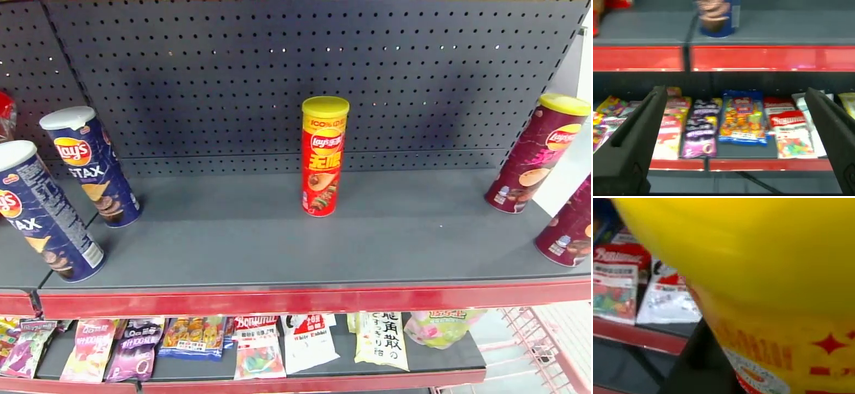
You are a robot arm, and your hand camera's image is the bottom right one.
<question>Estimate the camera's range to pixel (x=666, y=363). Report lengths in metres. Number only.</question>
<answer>1.091</answer>
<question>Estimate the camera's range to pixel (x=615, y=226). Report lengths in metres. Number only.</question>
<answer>0.845</answer>
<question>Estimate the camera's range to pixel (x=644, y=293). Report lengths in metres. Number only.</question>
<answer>0.739</answer>
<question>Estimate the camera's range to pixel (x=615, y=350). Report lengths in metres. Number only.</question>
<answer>1.139</answer>
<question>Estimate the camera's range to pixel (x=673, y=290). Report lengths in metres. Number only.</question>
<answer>0.716</answer>
